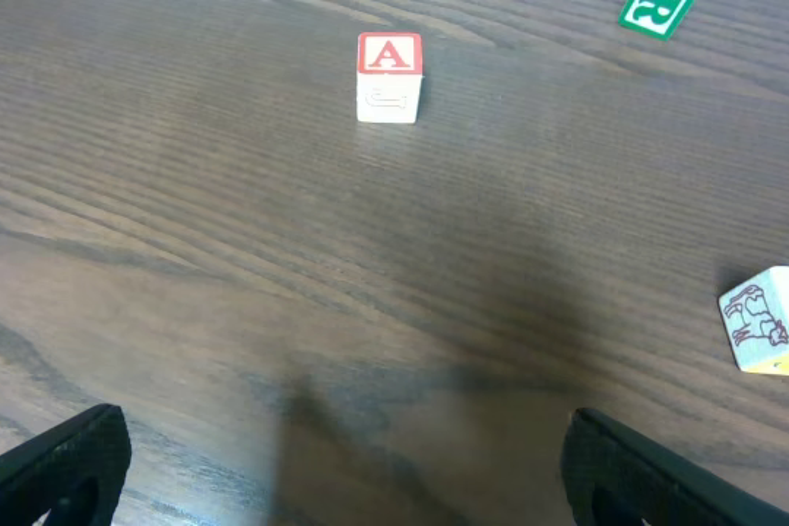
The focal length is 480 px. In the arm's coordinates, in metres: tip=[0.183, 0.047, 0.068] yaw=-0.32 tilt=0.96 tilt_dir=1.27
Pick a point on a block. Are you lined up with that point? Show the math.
Block: at (387, 50)
Spot straight below the gripper: (341, 471)
Gap right in the picture: about 0.021 m
Gap up in the picture: about 0.179 m
Picture right, in the arm's axes = (cos(yaw), sin(yaw)) = (cos(-0.32), sin(-0.32)) = (0.949, -0.315)
Picture up, in the arm's axes = (-sin(yaw), cos(yaw)) = (0.315, 0.949)
Move = gap right * picture right + gap up * picture up = 0.021 * (0.949, -0.315) + 0.179 * (0.315, 0.949) = (0.076, 0.163) m
Target = tip + move = (0.183, 0.047) + (0.076, 0.163) = (0.259, 0.210) m
Distance to move = sqrt(0.076^2 + 0.163^2) = 0.180 m
Lined up (within 0.02 m)? 0.180 >= 0.02, so no
